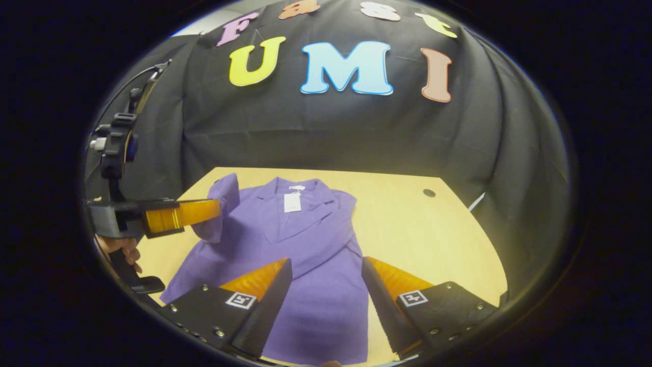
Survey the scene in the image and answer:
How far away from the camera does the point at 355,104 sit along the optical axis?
0.53m

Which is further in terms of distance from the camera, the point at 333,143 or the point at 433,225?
the point at 333,143

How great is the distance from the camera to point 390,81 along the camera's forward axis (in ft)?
1.49

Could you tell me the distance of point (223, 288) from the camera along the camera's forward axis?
73mm

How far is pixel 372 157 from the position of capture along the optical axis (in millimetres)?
647

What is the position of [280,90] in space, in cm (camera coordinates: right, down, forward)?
(-19.0, -44.8, 53.8)

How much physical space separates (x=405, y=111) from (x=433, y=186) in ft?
1.19

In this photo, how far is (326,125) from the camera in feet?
1.95

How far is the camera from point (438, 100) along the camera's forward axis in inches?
18.03

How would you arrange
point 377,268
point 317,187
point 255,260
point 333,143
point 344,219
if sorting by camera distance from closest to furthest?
point 377,268
point 255,260
point 344,219
point 317,187
point 333,143

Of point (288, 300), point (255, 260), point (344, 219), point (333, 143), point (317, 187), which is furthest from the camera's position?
point (333, 143)

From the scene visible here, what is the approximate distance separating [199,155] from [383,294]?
1086 millimetres

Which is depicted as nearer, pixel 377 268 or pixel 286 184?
pixel 377 268

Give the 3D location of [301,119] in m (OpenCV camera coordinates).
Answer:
(-0.102, -0.311, 0.593)

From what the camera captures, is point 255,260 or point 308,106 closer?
point 255,260

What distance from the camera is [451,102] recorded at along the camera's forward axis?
44.7 cm

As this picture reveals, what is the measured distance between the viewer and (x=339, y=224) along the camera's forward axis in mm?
359

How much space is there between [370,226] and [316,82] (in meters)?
0.60

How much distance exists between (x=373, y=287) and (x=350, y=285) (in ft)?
0.62

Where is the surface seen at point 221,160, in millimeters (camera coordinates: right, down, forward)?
(-578, -168, 748)

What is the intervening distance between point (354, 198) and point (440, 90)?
0.62 metres

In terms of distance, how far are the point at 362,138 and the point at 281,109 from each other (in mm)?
361

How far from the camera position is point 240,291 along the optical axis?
0.07 m
